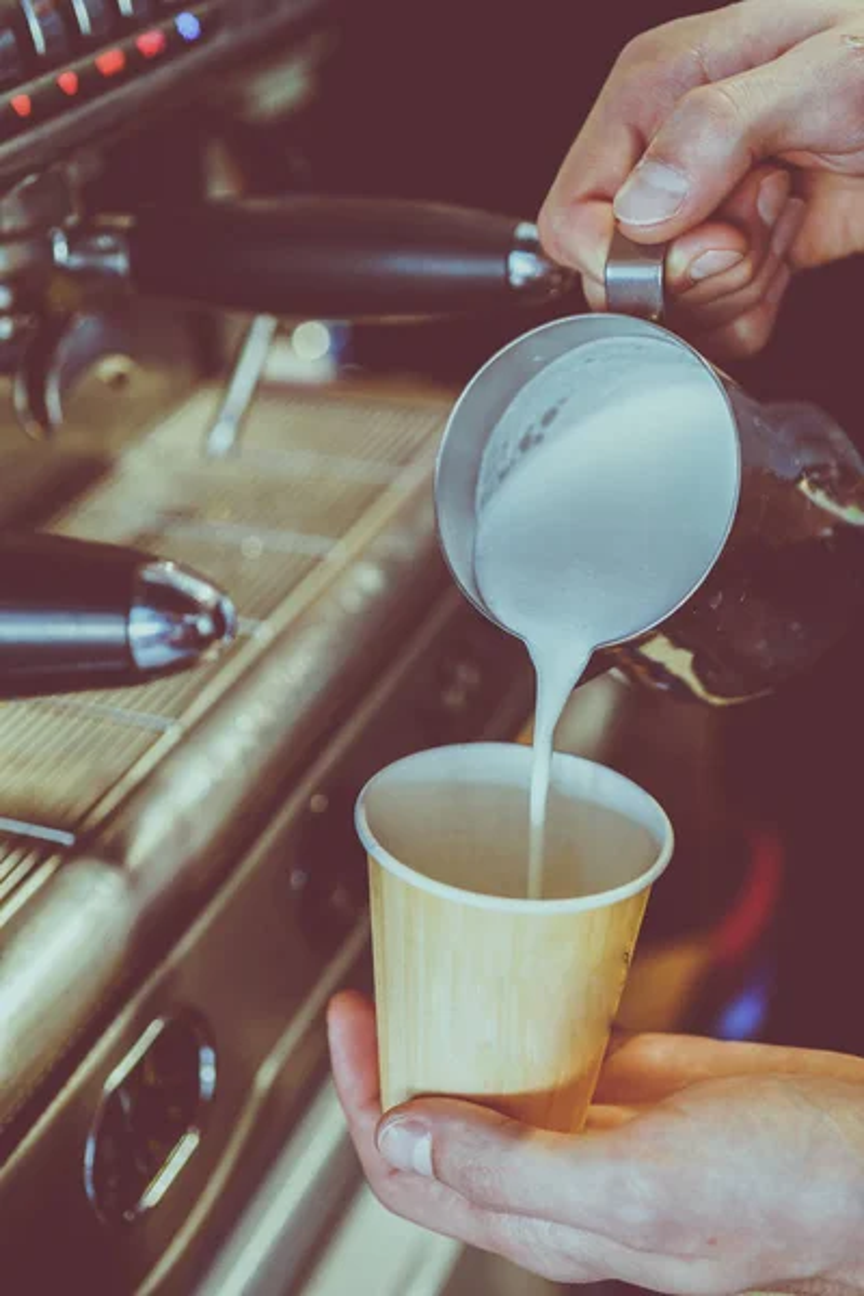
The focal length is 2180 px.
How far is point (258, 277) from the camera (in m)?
0.67
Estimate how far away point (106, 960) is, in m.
0.55
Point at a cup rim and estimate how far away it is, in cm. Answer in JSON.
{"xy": [525, 901], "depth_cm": 49.8}
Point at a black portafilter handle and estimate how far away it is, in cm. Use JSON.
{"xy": [340, 258], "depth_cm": 66.3}
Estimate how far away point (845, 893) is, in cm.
84.1
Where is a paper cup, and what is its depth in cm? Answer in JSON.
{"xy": [495, 942], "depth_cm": 50.8}
